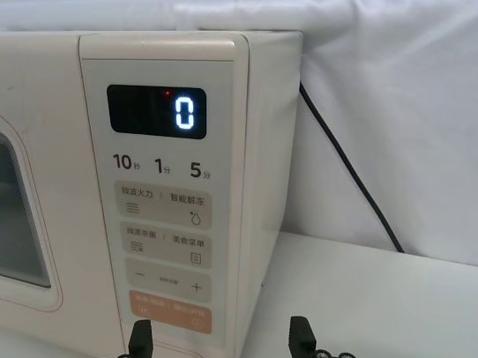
(1) real length of the orange key at (172, 311) (inches)?
Solution: 2.3
(2) How wide does the hand have to open to take the glowing display at (157, 113) (inches)?
Solution: 0.9
(3) Any idea how far the orange key at (172, 311) is from the glowing display at (157, 113) (inches)?
Solution: 5.1
(4) Which one is more in the foreground, the orange key at (172, 311) or the glowing display at (157, 113)?
Solution: glowing display
